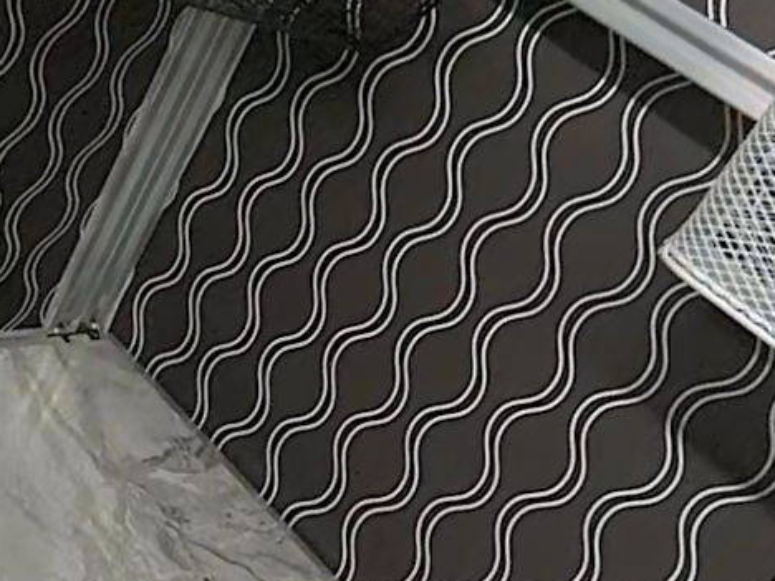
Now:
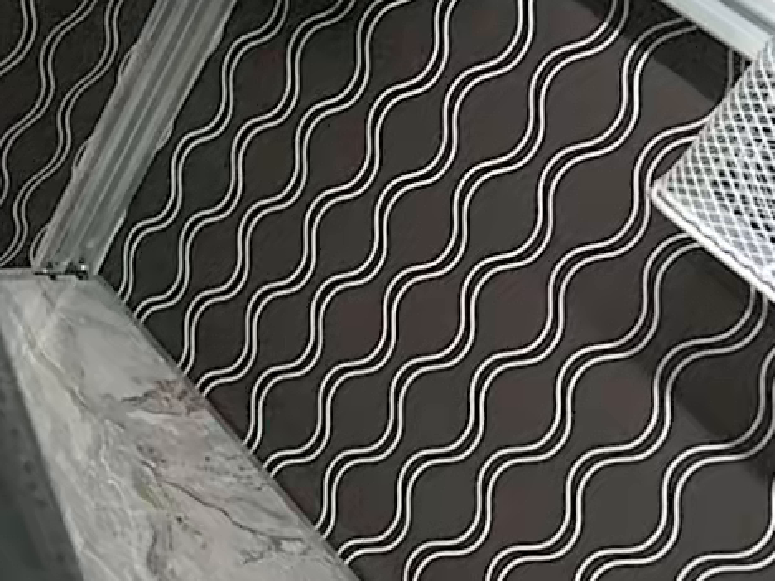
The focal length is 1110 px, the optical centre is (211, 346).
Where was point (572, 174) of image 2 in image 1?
[576, 225]
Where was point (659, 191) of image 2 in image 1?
[663, 241]
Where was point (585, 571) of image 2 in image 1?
out of view
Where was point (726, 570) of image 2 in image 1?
out of view
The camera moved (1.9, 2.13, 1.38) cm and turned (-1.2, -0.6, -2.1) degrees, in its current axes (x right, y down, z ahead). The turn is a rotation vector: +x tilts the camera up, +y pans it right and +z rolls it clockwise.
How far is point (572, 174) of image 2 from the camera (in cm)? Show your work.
Match in image 1: (576, 225)
Lens distortion: small, but non-square pixels can throw off triangulation
Depth by eye ≈ 67.9 cm
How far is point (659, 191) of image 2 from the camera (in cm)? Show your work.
Match in image 1: (663, 241)
Lens distortion: small, but non-square pixels can throw off triangulation
Depth by eye ≈ 51.3 cm
